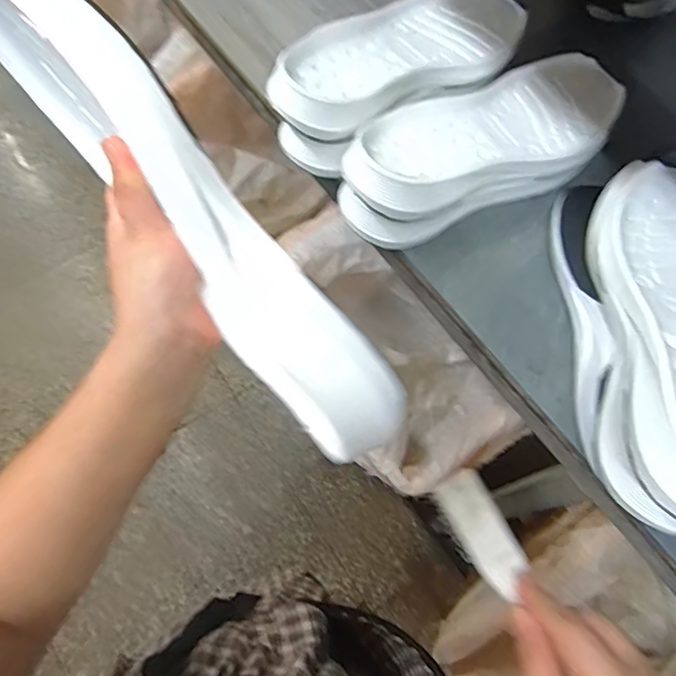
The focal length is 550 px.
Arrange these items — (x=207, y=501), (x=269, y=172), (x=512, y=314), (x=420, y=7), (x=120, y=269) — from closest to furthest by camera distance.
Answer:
(x=120, y=269), (x=512, y=314), (x=420, y=7), (x=269, y=172), (x=207, y=501)

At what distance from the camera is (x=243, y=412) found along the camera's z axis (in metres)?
1.412

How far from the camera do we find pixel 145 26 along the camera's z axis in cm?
144.0

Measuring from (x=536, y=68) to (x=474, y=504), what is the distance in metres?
0.419

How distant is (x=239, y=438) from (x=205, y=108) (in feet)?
2.566

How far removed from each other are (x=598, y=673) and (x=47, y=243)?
1811 mm

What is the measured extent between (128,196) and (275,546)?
3.805 feet

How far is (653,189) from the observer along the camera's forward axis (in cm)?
44.1

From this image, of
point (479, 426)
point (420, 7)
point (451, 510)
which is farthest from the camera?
point (479, 426)

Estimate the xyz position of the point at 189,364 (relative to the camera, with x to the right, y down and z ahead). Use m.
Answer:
(-0.086, 0.015, 0.318)

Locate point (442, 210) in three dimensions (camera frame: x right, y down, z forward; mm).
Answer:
(88, -108, 465)

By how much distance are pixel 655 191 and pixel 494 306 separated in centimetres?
15.4

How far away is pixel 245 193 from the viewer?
1217mm

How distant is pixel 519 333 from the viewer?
47.0cm

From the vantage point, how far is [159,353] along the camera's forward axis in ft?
1.002

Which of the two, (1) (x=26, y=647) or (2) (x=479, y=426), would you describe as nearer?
(1) (x=26, y=647)

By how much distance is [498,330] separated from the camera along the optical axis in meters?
0.474

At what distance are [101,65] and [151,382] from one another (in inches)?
6.31

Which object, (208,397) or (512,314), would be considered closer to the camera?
(512,314)

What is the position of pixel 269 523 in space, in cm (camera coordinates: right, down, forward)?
(-16.5, 44.3, 131.5)

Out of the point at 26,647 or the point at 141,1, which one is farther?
the point at 141,1

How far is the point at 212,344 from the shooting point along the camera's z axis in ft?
1.049

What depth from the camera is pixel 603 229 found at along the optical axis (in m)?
0.429
